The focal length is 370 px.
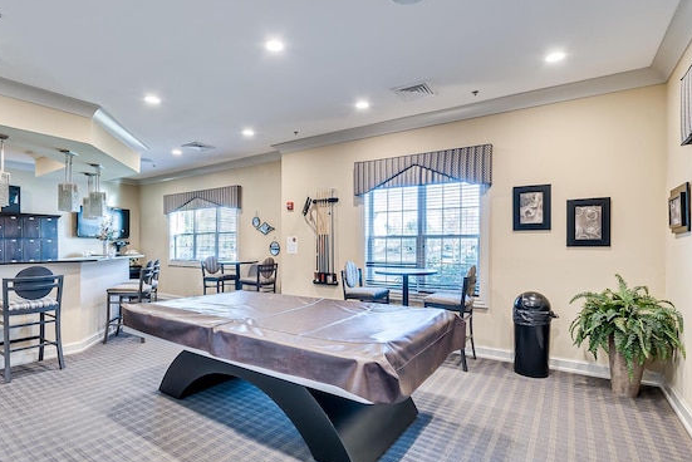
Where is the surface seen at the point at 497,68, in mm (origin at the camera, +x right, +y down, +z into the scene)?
(1374, -1477, 3490)

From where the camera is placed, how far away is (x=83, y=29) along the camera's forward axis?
2667mm

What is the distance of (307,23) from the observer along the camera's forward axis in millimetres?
2721

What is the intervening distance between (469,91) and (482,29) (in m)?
1.15

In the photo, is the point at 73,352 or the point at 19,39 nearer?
the point at 19,39

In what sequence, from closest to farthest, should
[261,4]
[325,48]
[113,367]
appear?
1. [261,4]
2. [325,48]
3. [113,367]

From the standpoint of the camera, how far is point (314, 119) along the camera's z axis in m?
4.79

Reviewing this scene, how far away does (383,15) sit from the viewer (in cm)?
266

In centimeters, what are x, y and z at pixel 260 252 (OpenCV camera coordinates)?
(-159, 41, 664)

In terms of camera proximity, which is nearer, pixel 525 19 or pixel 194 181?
pixel 525 19

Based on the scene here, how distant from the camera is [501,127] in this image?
168 inches

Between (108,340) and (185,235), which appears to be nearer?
(108,340)

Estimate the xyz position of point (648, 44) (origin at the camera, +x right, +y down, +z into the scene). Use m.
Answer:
(2.41, -1.49, 3.14)

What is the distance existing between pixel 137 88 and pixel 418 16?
2850 mm

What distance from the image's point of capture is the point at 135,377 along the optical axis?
3.42 m

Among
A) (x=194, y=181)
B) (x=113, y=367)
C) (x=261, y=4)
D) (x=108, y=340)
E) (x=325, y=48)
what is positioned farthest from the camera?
(x=194, y=181)

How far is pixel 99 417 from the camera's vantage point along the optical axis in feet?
8.51

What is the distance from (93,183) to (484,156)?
635cm

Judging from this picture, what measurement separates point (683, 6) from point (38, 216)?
912 cm

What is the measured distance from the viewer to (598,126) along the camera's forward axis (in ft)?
12.5

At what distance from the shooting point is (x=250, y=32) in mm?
2803

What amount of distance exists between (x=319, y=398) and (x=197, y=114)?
3819 millimetres

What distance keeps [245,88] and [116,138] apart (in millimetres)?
2484
